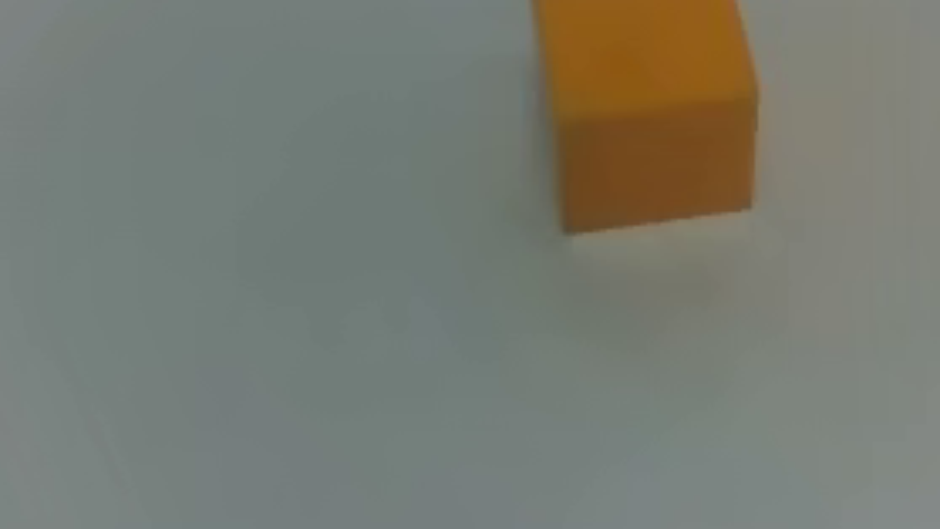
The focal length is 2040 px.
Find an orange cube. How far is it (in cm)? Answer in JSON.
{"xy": [648, 58], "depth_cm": 39.9}
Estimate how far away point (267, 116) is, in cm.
45.2
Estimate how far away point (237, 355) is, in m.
0.417
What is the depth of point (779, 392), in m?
0.400
